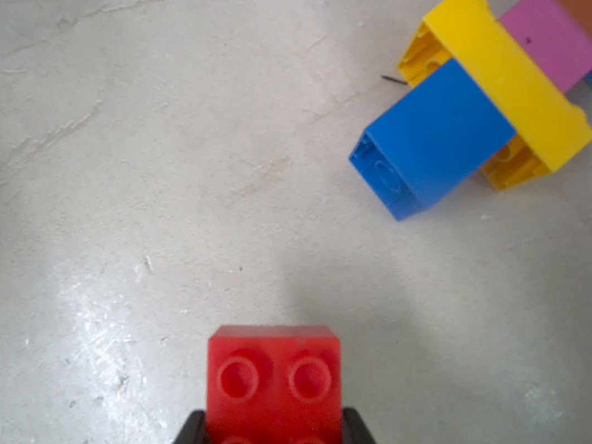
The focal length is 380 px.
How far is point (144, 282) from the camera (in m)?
0.149
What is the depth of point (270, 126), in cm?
15.5
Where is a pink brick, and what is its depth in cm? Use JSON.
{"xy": [538, 21], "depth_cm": 12.4}
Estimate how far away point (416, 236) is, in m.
0.149
